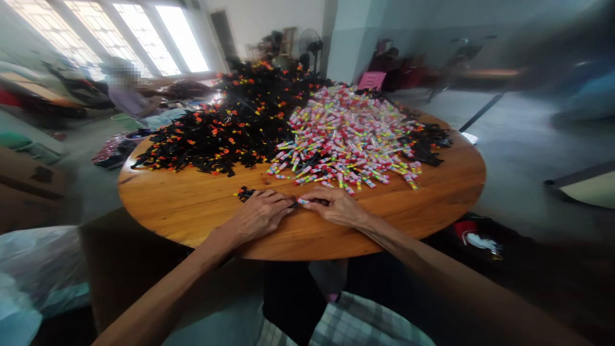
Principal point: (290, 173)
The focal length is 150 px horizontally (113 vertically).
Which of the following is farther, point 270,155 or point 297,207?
point 270,155

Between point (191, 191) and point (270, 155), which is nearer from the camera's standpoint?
point (191, 191)

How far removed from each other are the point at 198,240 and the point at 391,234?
13.43 inches

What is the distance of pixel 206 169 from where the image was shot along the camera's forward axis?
0.45 meters

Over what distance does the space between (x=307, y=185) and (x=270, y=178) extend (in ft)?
0.34

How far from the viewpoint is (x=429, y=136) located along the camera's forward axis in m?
0.51

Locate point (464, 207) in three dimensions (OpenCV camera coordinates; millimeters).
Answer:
(362, 95, 312)

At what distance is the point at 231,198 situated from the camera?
358 mm

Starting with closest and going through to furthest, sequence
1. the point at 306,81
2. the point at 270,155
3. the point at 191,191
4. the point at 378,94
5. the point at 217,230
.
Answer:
the point at 217,230 → the point at 191,191 → the point at 270,155 → the point at 306,81 → the point at 378,94

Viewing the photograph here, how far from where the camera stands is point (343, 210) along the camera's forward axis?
0.25 m

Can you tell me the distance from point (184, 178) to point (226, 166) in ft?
0.41

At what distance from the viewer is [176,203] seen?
0.36 meters

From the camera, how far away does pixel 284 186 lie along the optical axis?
0.38 meters

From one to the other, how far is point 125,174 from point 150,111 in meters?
1.75

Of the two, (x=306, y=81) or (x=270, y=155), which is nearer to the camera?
(x=270, y=155)

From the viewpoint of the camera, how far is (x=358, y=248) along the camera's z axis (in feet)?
0.85

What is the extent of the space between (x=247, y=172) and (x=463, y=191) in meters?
0.53

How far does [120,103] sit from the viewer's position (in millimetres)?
1511

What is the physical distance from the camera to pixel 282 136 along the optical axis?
0.45 meters

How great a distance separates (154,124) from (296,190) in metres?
1.72

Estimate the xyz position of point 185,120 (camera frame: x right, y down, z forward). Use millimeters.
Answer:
(-399, -263, 566)

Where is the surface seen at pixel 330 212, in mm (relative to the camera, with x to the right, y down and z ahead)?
(67, 89, 253)

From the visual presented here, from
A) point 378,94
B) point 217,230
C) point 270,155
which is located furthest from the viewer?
point 378,94
